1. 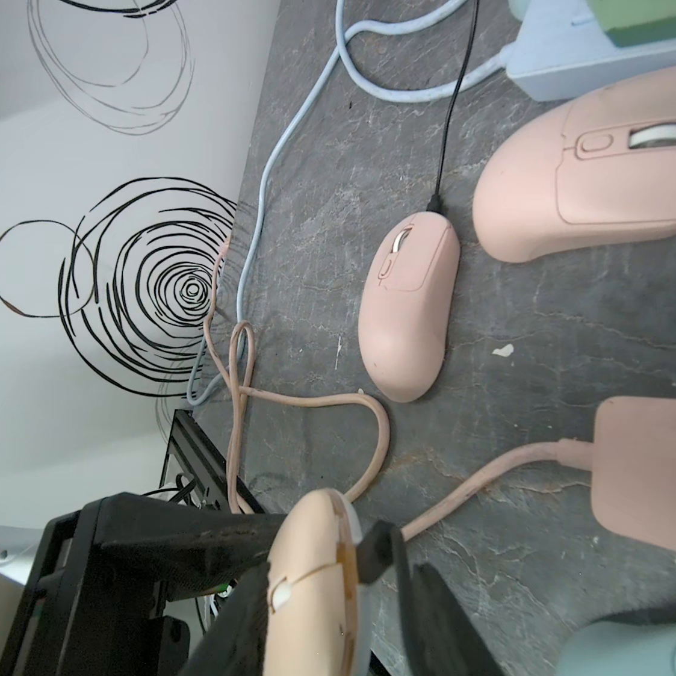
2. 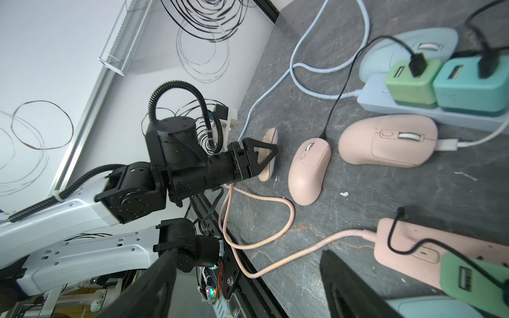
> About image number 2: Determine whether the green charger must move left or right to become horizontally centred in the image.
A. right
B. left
B
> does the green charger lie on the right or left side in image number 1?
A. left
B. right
B
